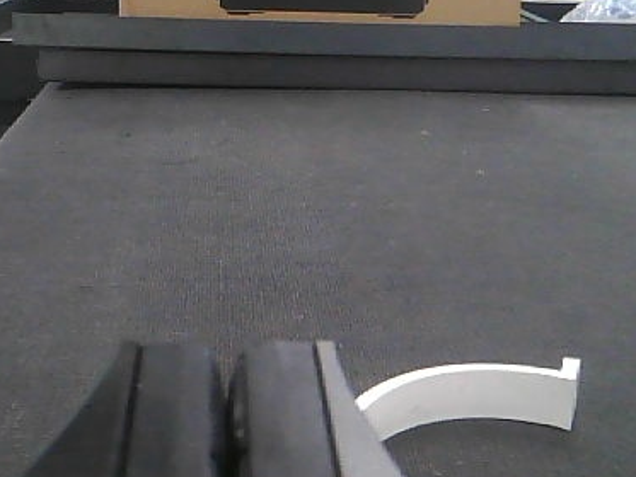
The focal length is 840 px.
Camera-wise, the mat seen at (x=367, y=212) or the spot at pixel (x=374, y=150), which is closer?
The mat seen at (x=367, y=212)

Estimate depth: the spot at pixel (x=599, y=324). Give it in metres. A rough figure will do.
0.49 m

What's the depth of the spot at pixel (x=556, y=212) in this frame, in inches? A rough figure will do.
25 in

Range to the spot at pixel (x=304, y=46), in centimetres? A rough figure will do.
91 cm

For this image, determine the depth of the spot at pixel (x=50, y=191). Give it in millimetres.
618 mm

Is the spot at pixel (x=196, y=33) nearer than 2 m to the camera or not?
Yes

